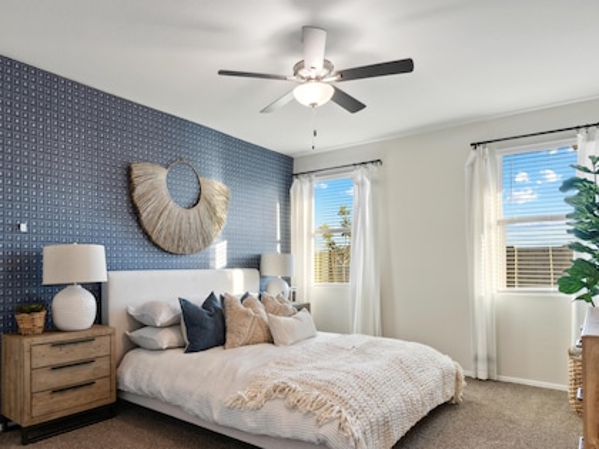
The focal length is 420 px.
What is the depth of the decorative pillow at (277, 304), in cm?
387.8
